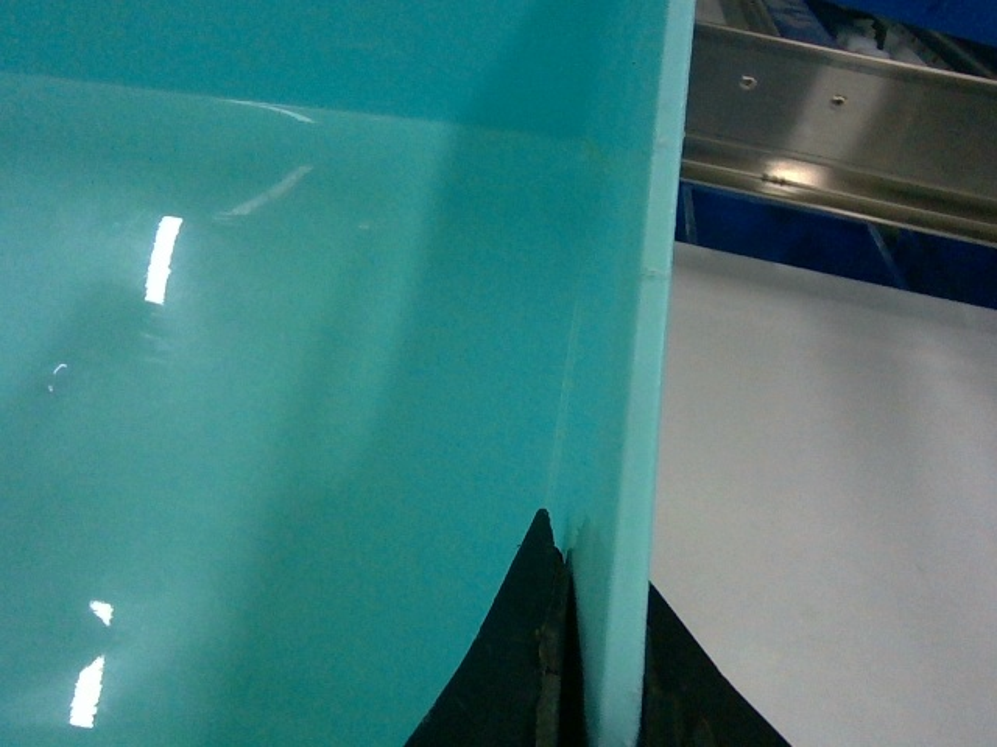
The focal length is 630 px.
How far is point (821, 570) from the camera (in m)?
0.375
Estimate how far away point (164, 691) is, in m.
0.152
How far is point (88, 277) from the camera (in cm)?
18.4
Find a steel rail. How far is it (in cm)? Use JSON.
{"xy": [841, 131], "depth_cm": 41.3}
